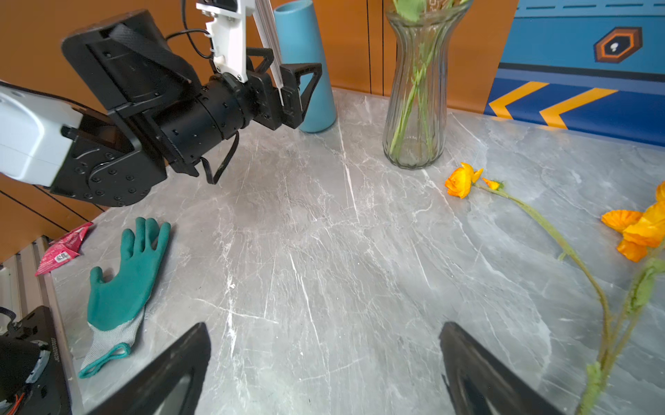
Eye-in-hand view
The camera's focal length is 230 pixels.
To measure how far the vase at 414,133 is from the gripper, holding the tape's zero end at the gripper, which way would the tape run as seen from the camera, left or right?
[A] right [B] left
A
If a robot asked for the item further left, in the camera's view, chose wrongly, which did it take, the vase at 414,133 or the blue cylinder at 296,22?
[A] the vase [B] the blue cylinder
A
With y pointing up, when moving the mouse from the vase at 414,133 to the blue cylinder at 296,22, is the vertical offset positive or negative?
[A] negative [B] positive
B
